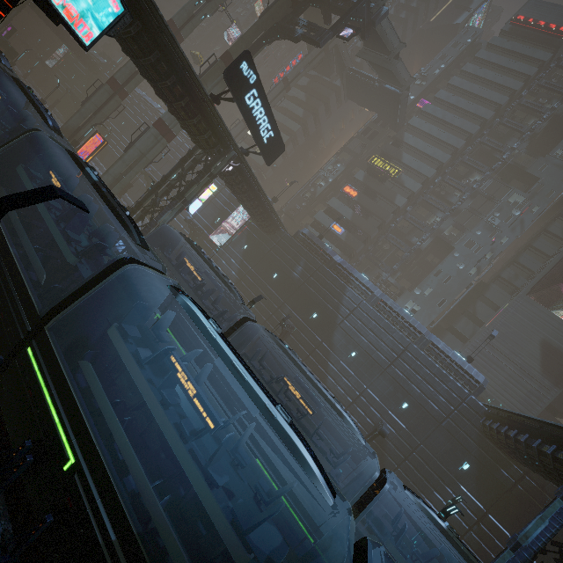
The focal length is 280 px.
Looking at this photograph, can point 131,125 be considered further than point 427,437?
Yes

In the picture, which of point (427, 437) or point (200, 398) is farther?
point (427, 437)

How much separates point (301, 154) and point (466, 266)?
37708mm

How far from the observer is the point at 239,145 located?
183 ft

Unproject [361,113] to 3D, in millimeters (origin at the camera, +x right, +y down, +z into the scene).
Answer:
(17667, -37188, 62469)

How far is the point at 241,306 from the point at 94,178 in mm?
23691

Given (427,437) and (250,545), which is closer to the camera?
(250,545)

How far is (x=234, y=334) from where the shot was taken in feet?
43.3

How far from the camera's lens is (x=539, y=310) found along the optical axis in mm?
33719

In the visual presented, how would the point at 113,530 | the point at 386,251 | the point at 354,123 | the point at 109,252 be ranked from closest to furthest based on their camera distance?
the point at 113,530, the point at 109,252, the point at 386,251, the point at 354,123

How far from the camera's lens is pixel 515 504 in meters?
21.5

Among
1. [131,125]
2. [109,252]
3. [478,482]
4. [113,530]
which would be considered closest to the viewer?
[113,530]

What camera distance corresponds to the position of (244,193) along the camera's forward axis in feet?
85.6

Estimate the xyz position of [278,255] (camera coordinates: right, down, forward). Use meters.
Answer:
(-0.36, -3.06, 33.19)

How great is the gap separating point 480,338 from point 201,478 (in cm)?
3929

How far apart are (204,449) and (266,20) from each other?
115 feet

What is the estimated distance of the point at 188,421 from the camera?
625cm

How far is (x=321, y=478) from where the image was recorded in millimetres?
5539

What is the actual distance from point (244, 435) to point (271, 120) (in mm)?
19583

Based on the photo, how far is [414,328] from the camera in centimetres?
2734

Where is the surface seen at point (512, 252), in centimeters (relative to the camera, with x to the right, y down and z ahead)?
(4373, -541, 5331)

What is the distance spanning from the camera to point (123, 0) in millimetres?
6883

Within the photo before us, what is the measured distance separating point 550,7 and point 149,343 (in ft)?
236
